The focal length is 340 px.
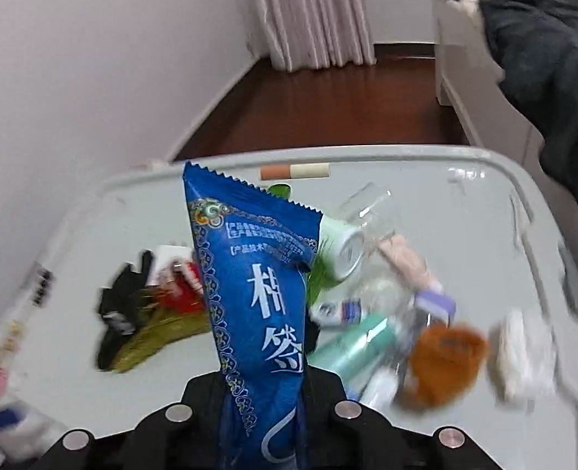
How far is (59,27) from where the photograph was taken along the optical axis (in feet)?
1.903

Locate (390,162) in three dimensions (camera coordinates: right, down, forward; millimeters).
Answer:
(121, -87, 384)

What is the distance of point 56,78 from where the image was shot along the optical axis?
2.016ft

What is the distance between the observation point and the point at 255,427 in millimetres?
78

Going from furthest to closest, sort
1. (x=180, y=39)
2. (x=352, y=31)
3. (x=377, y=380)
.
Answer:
(x=352, y=31), (x=180, y=39), (x=377, y=380)

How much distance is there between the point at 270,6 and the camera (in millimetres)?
1517

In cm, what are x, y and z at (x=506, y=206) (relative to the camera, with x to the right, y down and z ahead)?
(23.0, -3.5, 30.3)

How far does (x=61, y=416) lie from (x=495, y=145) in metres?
0.848

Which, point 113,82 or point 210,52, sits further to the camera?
point 210,52

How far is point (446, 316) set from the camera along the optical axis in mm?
214

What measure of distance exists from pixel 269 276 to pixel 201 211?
0.079ft

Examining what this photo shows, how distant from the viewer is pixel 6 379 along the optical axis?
263 mm

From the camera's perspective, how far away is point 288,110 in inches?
56.35

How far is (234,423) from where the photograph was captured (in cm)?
7.8

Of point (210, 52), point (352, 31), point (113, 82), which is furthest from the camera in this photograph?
point (352, 31)

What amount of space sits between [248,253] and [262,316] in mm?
16

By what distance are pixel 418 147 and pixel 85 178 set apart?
77.8 cm

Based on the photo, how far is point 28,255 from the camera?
0.588 meters

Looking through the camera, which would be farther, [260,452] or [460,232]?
[460,232]

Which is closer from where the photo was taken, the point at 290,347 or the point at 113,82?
the point at 290,347

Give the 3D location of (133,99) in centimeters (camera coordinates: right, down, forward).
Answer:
(-46.9, -42.8, 90.4)

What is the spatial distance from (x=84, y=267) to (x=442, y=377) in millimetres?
406

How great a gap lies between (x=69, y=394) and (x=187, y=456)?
0.922ft
